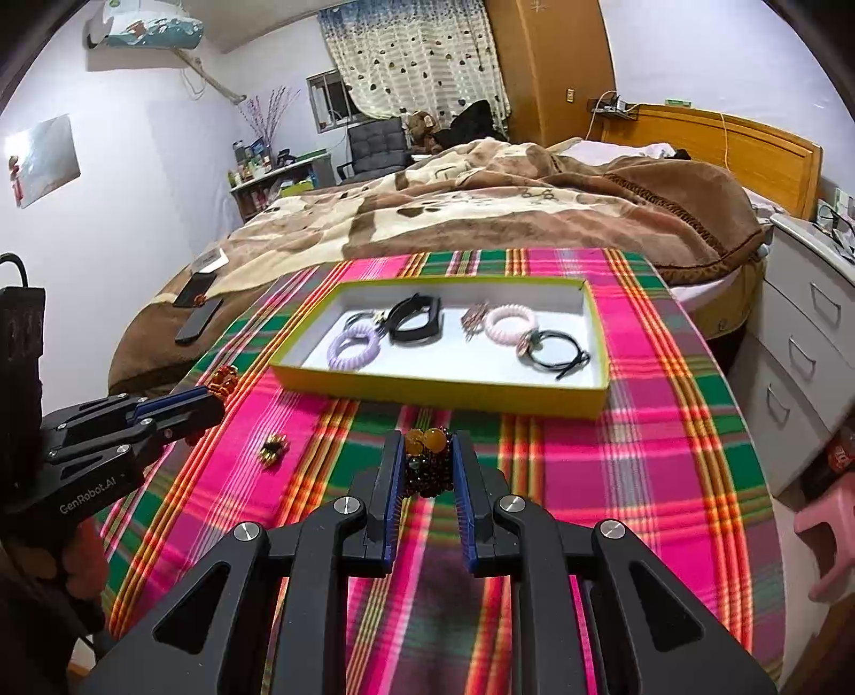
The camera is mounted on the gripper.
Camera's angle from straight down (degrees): 52
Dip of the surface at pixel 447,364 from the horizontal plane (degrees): 1
